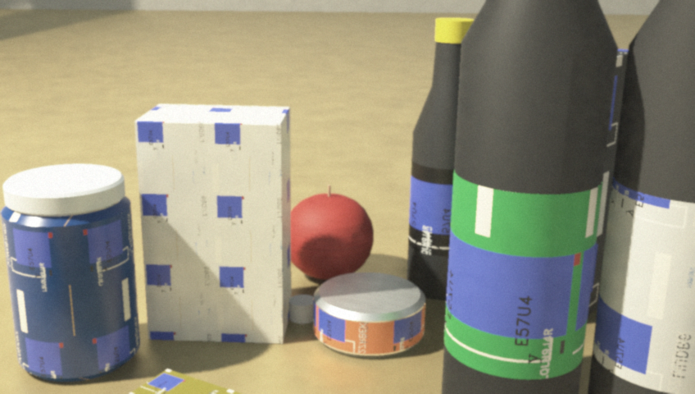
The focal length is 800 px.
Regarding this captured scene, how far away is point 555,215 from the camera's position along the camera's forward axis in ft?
1.464

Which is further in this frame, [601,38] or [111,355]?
[111,355]

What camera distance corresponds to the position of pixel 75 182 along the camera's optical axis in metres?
0.526

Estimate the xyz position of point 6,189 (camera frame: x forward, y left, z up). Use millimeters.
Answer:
(515, 220, 5)

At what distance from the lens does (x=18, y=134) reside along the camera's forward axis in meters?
1.249

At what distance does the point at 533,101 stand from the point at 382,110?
1064mm

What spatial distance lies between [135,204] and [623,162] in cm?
60.8

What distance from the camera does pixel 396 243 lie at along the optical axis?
0.809 metres

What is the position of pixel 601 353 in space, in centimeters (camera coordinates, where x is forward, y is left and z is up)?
(49.5, -15.7, -9.7)

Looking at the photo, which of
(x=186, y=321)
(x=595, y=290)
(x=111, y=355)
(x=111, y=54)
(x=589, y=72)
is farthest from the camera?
(x=111, y=54)

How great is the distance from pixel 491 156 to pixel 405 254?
34.4 centimetres

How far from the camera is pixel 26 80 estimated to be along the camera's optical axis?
1.743 metres

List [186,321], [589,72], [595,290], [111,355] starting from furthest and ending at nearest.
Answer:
[595,290] → [186,321] → [111,355] → [589,72]

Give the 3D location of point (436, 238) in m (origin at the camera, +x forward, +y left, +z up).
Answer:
(0.663, -0.074, -0.034)

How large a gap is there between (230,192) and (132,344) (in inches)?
5.00

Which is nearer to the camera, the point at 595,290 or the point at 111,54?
the point at 595,290

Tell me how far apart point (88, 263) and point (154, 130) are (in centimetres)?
10.2

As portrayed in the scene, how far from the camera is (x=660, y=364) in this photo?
46.1 cm

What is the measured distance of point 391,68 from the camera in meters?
2.021

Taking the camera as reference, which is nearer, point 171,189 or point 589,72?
point 589,72

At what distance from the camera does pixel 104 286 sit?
1.733ft

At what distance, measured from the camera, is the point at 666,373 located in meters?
0.461

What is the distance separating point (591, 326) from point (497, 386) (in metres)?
0.187
